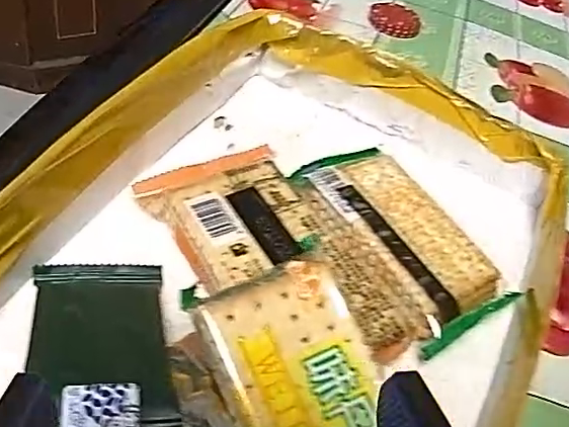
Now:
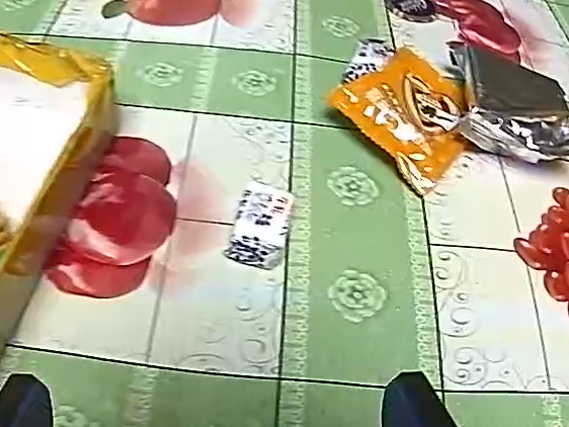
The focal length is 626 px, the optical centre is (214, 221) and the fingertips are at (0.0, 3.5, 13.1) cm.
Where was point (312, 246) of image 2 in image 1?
out of view
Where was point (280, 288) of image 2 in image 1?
out of view
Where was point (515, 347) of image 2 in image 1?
out of view
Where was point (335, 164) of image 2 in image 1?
out of view
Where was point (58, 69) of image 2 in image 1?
[513, 146]
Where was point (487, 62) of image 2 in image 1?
out of view
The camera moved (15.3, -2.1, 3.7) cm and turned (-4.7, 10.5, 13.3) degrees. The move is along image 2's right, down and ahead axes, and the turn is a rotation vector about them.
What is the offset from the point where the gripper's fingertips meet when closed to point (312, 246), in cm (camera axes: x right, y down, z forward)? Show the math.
Same point in image 1: out of view, so can't triangulate
Estimated depth: about 25.1 cm
Right of the camera = (x - centre x) * depth / focal length = (312 - 214) * 25.1 / 626 = 3.9 cm
Down from the camera = (y - centre y) * depth / focal length = (246 - 221) * 25.1 / 626 = 1.0 cm
Offset = (right, down, depth) - fingertips = (3.9, 1.0, 25.1) - (0.0, 3.5, 13.1) = (3.9, -2.5, 12.0) cm
Would closing now pinch that exact spot? no
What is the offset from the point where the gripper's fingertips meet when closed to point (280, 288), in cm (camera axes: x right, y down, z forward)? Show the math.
Same point in image 1: out of view, so can't triangulate
Estimated depth: about 23.7 cm
Right of the camera = (x - centre x) * depth / focal length = (280 - 214) * 23.7 / 626 = 2.5 cm
Down from the camera = (y - centre y) * depth / focal length = (288 - 221) * 23.7 / 626 = 2.5 cm
Offset = (right, down, depth) - fingertips = (2.5, 2.5, 23.7) - (0.0, 3.5, 13.1) = (2.5, -1.0, 10.6) cm
Would closing now pinch that exact spot? no
